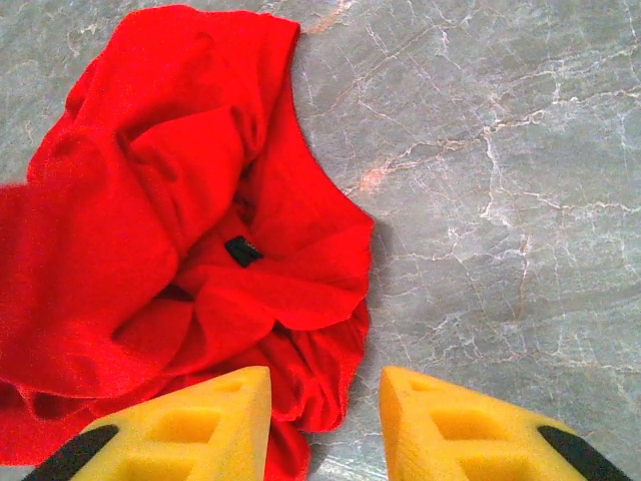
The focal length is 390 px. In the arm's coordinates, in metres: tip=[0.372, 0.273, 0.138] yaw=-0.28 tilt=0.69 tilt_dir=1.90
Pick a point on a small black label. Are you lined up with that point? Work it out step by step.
Small black label: at (241, 252)
Where the gripper would land, going straight down: (423, 325)
Gap right in the picture ≈ -0.089 m
Gap up in the picture ≈ 0.038 m
Picture right, in the arm's axes = (cos(yaw), sin(yaw)) = (cos(-0.28), sin(-0.28)) = (0.961, -0.276)
Picture up, in the arm's axes = (-sin(yaw), cos(yaw)) = (0.276, 0.961)
Move = gap right × picture right + gap up × picture up = -0.089 × (0.961, -0.276) + 0.038 × (0.276, 0.961) = (-0.075, 0.061) m
Target = tip + move = (0.372, 0.273) + (-0.075, 0.061) = (0.297, 0.334) m
Distance to move = √((-0.075)² + 0.061²) = 0.097 m
Lined up (within 0.02 m)? 0.097 ≥ 0.02, so no
